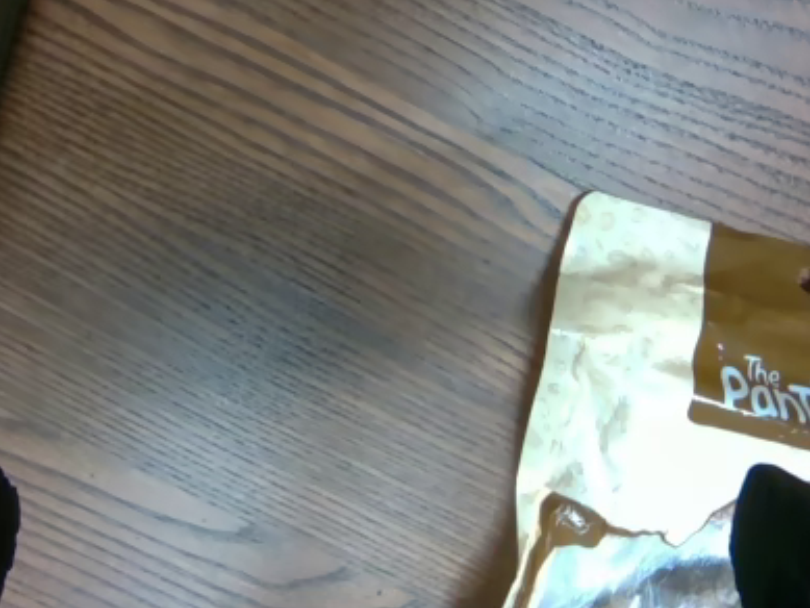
[request] Looking at the image, does the tan pouch seen at (750, 348) sit to the right of the end effector? True or false?
[reply] True
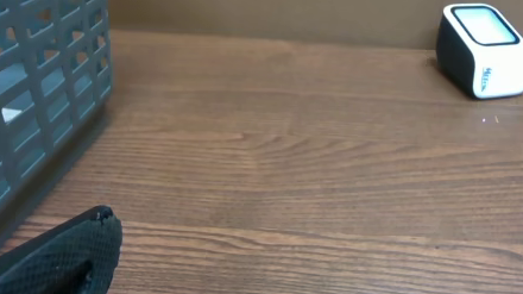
[request] Looking at the image, does the basket seen at (25, 91) sit to the right of the end effector? True or false?
[reply] False
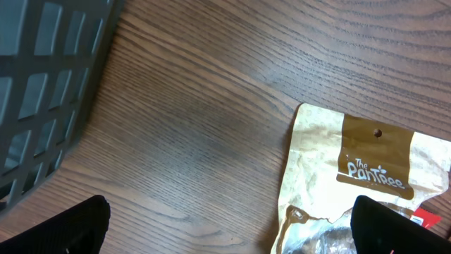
[request] Looking at the image, does the brown pouch seen at (357, 156) sit to the right of the end effector? True or false?
[reply] True
